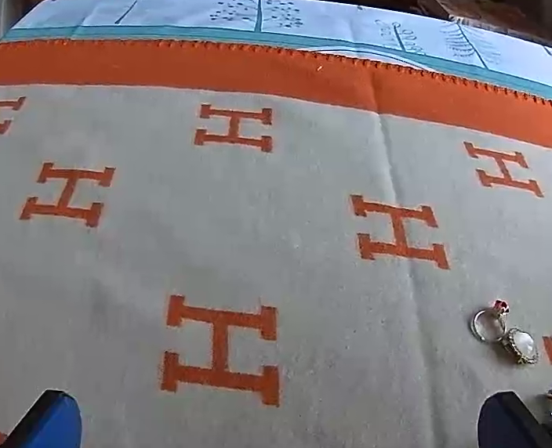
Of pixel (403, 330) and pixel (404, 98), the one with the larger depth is pixel (404, 98).
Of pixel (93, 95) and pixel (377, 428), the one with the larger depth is pixel (93, 95).
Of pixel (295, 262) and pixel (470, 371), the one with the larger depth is pixel (295, 262).
